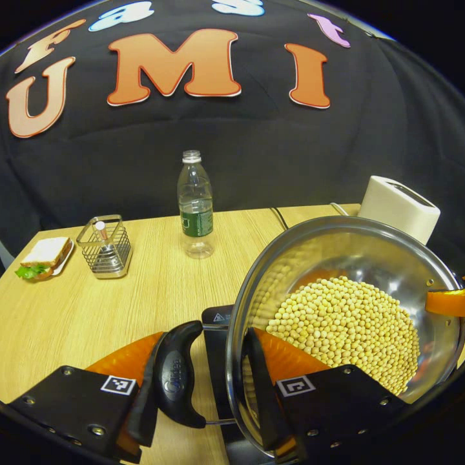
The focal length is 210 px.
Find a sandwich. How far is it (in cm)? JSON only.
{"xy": [46, 256], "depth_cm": 37.1}
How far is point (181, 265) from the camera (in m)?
0.395
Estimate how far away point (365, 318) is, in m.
0.156
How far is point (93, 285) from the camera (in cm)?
35.8
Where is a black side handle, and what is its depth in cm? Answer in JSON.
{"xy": [172, 359], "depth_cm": 9.6}
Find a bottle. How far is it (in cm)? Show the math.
Position in the image: (193, 181)
Endpoints: (178, 204), (211, 203)
Apparent span = √((211 − 178)² + (204 − 203)²) = 33 px
Real span ≈ 5.9 cm
Depth = focal length × real span ÷ apparent span = 210 × 5.9 ÷ 33 = 37.5 cm
